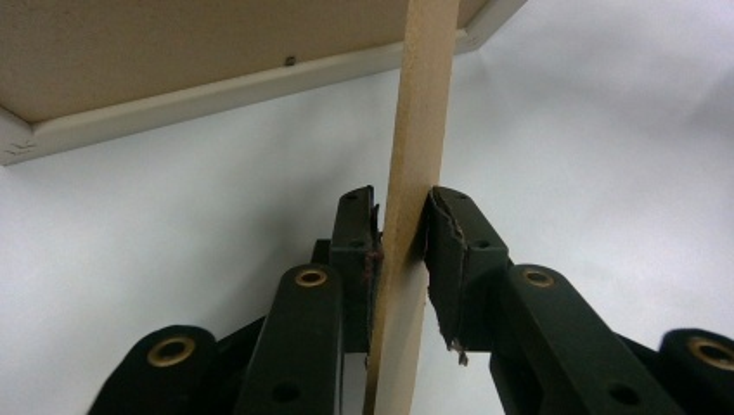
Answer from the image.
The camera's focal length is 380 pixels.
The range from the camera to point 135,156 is 17.0cm.
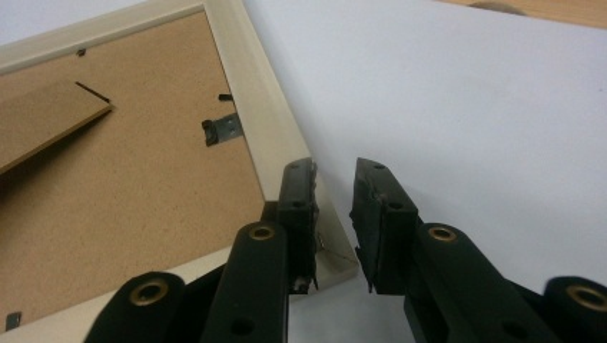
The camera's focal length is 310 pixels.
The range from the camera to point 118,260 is 12.7cm.
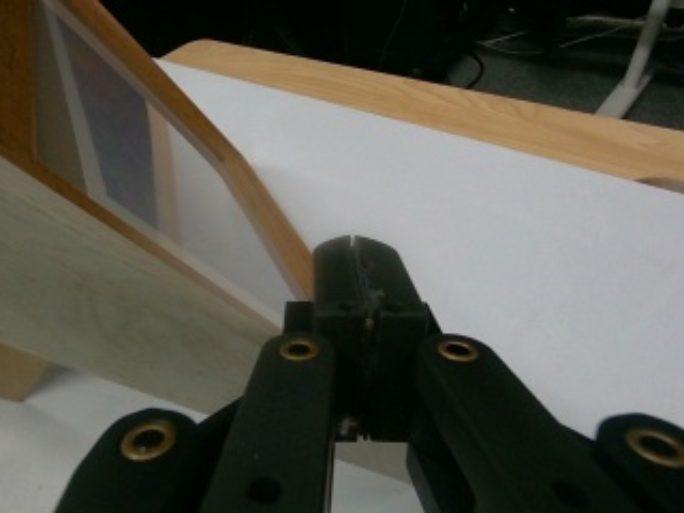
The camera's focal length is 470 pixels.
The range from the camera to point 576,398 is 20.5cm.
